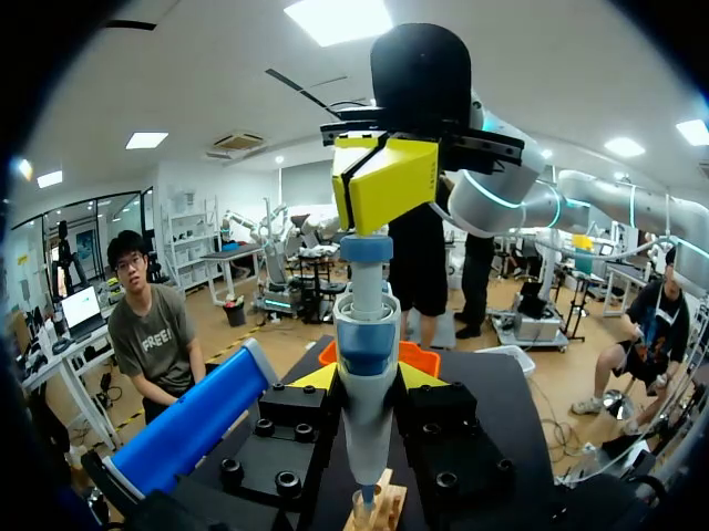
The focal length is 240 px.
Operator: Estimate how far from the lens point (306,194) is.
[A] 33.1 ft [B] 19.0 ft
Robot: B
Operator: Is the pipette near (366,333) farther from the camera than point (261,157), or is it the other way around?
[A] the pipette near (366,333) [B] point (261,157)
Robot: B
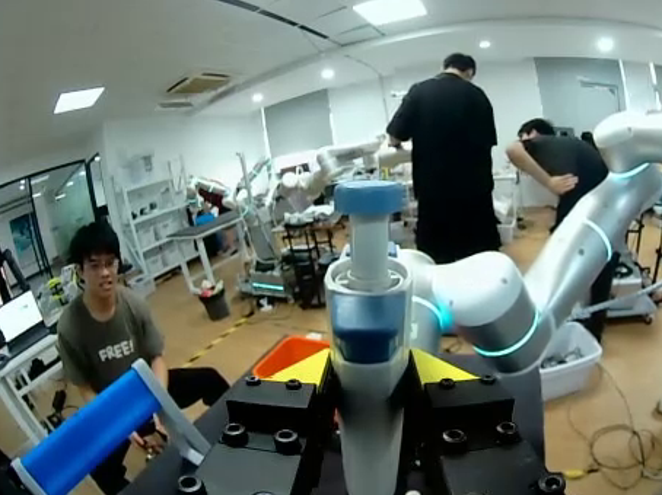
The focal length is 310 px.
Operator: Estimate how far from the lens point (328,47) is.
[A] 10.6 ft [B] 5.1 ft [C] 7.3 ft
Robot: A
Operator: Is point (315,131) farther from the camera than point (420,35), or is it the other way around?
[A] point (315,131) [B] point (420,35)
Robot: A
